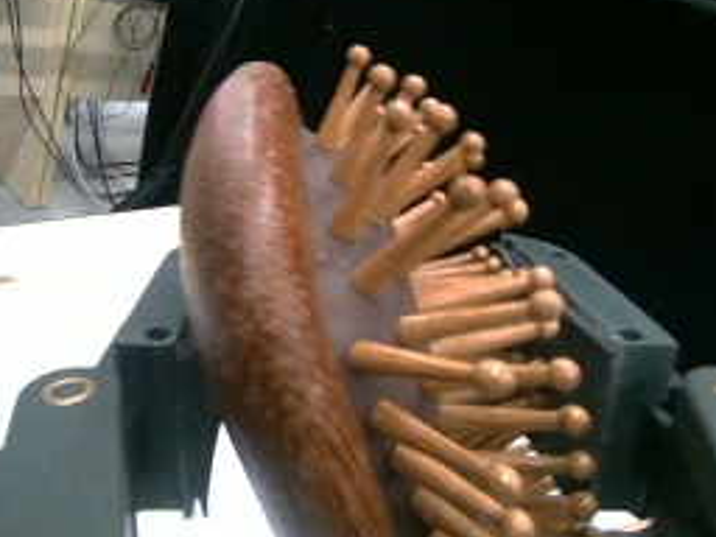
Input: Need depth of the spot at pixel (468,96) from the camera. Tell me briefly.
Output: It's 122.3cm away.
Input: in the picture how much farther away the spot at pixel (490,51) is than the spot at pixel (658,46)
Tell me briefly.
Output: It's 17.6cm farther away.
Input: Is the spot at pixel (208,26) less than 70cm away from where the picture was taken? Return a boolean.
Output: false
